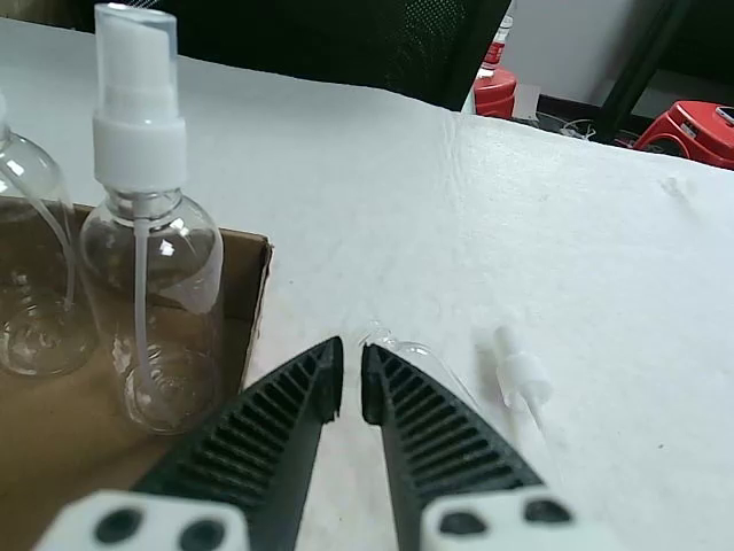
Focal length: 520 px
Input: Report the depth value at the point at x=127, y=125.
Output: approx. 13.1 cm
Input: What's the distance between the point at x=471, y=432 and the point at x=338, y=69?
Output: approx. 57.5 cm
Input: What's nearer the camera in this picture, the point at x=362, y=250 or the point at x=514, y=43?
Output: the point at x=362, y=250
